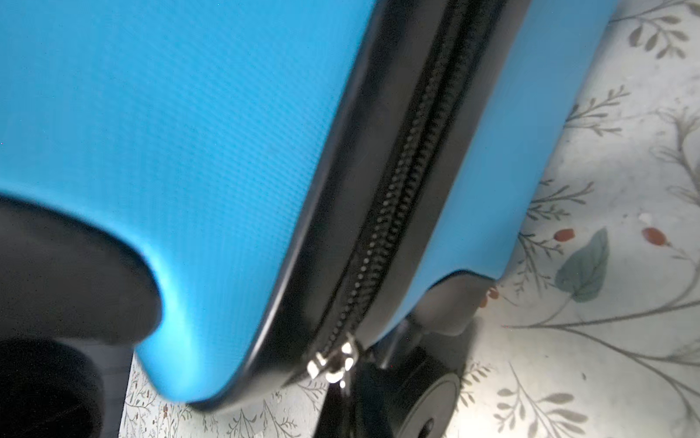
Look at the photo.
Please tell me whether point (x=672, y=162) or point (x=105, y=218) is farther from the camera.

point (x=672, y=162)

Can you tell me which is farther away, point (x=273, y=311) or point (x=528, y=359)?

point (x=528, y=359)

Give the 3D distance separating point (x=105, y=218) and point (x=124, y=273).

1.0 cm

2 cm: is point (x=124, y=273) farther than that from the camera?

yes

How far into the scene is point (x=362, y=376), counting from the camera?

8.5 cm

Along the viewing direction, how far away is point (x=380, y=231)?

7.2 cm

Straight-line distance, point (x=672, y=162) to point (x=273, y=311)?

16.6 cm

